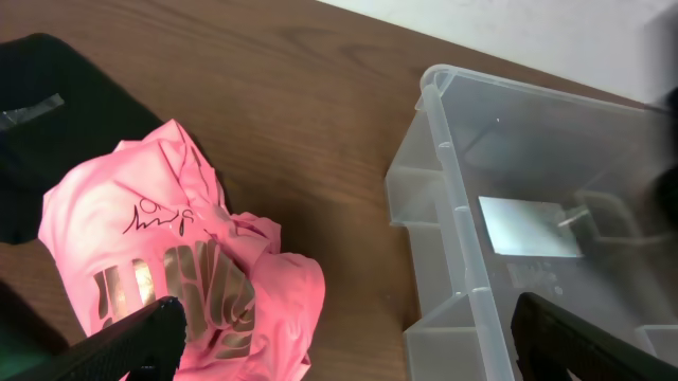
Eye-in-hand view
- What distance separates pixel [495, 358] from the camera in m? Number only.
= 0.170
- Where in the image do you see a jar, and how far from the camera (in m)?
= No jar visible
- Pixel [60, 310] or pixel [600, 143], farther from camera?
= pixel [600, 143]
